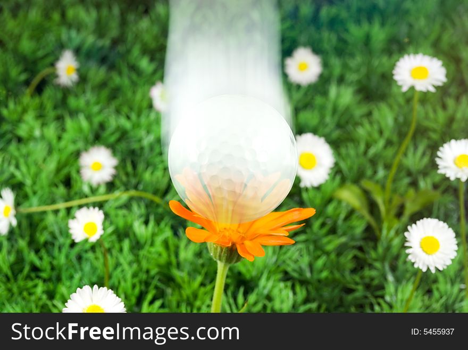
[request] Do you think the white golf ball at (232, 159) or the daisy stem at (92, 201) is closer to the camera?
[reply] the white golf ball
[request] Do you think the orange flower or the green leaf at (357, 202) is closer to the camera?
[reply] the orange flower
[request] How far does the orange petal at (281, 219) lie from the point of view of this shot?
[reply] 26.4 cm
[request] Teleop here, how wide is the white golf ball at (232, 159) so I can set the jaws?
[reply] 4.1 cm
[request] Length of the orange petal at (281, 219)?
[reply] 2.4 cm
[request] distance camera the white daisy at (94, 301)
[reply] 29.3 cm
